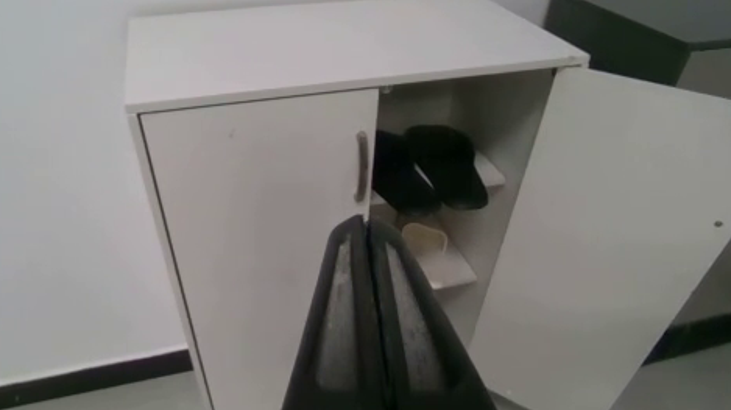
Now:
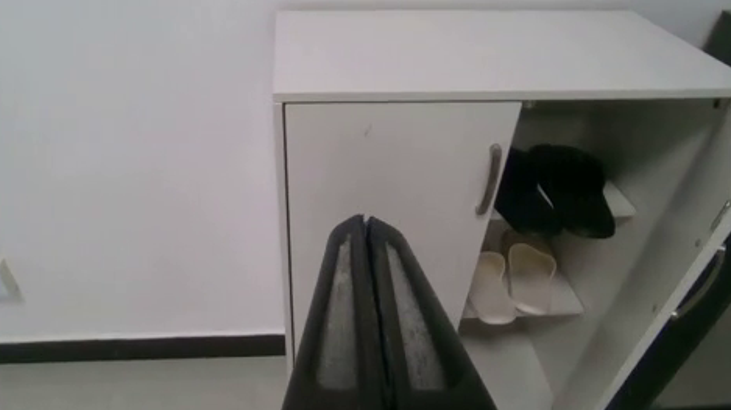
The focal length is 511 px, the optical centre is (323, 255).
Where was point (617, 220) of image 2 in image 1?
[490, 189]
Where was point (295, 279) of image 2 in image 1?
[186, 292]
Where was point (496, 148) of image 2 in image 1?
[362, 136]
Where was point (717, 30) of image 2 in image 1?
[552, 6]
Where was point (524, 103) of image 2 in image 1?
[381, 89]
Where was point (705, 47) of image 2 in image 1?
[542, 22]
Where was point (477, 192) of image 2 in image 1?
[353, 180]
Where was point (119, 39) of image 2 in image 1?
out of view
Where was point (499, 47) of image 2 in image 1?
[354, 37]
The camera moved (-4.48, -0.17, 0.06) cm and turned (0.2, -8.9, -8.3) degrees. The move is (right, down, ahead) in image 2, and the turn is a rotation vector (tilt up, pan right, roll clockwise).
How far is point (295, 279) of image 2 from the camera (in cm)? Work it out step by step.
Match in image 1: (186, 292)
Lens distortion: small
Corrected for the turn = (186, 292) rotated by (-0.2, 8.9, 8.3) degrees = (264, 279)
Shift in x = 264 - 295 = -31 px
Pixels from centre = 264 - 323 = -59 px
Depth = (focal length * move right - pixels from centre * move ahead) / shift = (511 * (-4.48) - (-59) * 0.06) / (-31) = (-2289.28 - (-3.54)) / (-31) = -2285.74 / (-31) = 73.7 cm
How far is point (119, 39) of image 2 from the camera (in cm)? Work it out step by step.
Match in image 1: out of view, so can't triangulate
Estimated depth ≈ 82.1 cm
